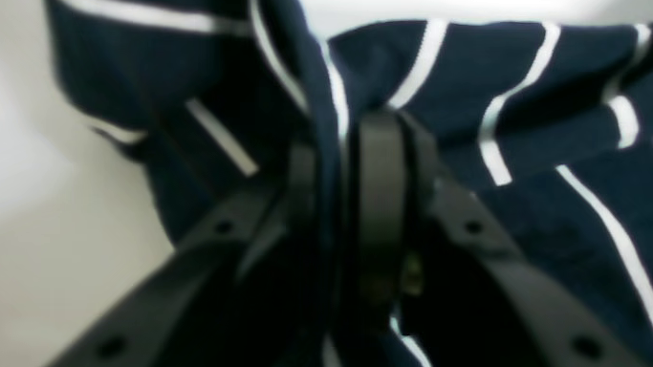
Query: What distance is the spot at pixel (593, 12) from the camera at? A rough figure will do.
Result: around 5 inches
Query: How far into the scene is the spot at pixel (629, 81), counting from the camera? A rough figure will do.
Result: around 5 inches
Query: Can you tell if the spot at pixel (268, 251) is more than 2 inches away from the camera? True or false?
Result: true
